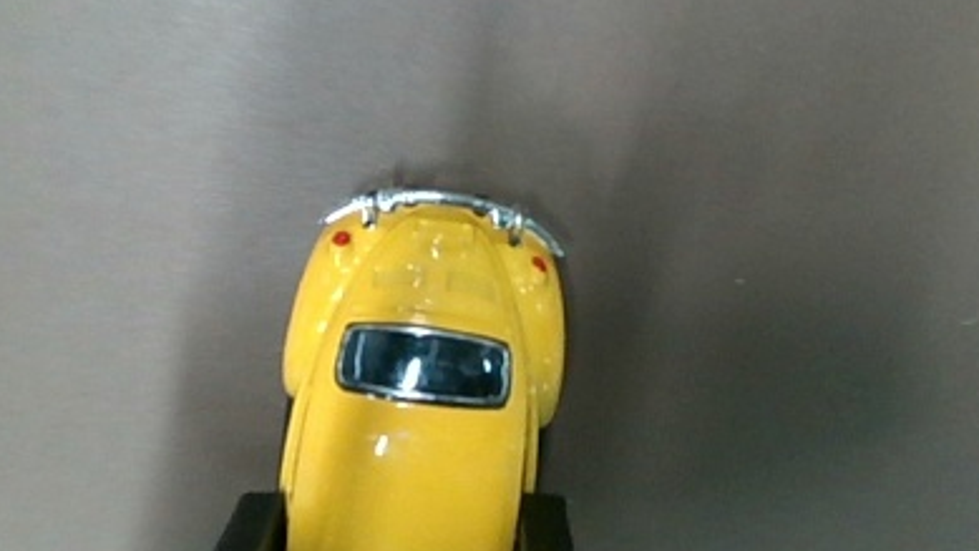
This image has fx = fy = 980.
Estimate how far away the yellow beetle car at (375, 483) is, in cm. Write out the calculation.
Real span: about 3.7 cm
Edge pixels: (283, 475), (518, 497)
Span in pixels = sqrt((518 - 283)^2 + (497 - 475)^2) = 236 px
Distance from the camera = focal length * real span / span in pixels = 980 * 3.7 / 236 = 15.4 cm
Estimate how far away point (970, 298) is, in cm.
17.6
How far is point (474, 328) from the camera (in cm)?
15.1
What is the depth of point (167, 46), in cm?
16.7
